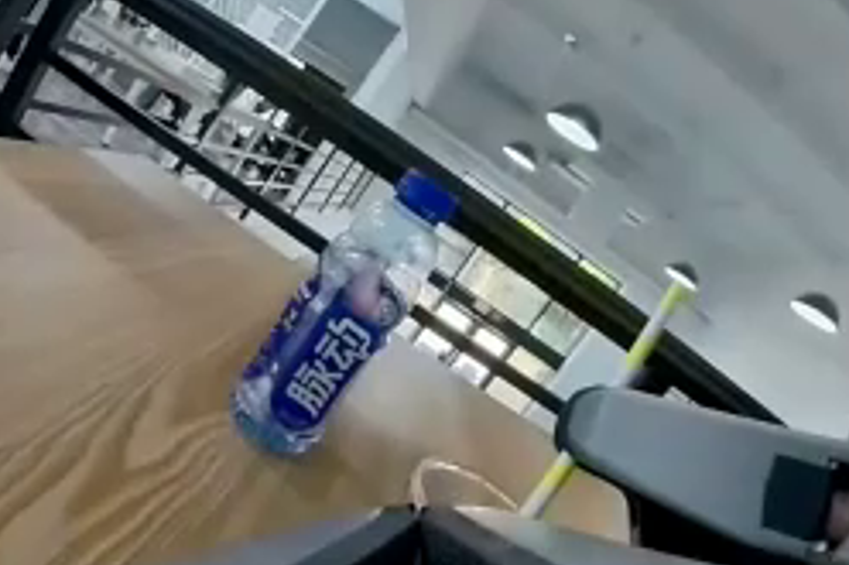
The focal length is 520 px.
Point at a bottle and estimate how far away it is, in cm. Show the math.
Pixel: (333, 340)
Edges: (258, 442), (433, 180)
Apparent span = √((433 − 258)² + (442 − 180)²) = 315 px
Actual span ≈ 21.2 cm
Depth = focal length × actual span / apparent span = 520 × 21.2 / 315 = 35.0 cm
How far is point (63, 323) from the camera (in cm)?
31.2
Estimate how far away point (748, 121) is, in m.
4.489
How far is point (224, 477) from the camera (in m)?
0.289
